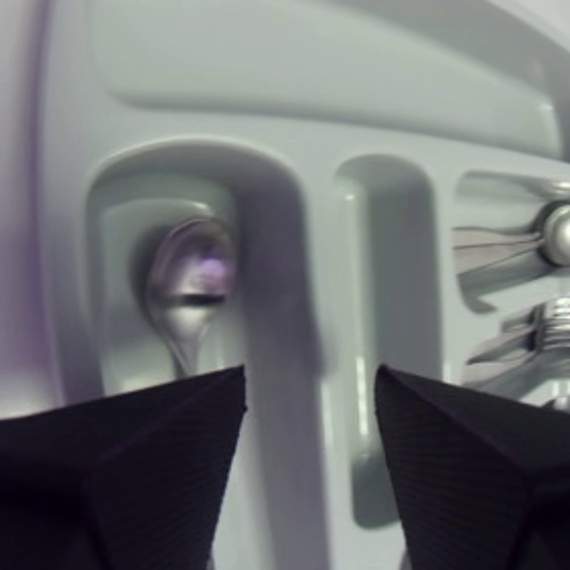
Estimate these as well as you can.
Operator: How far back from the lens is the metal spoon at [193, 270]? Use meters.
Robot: About 0.132 m from the camera.
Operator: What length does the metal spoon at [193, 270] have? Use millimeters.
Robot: 39 mm, roughly.
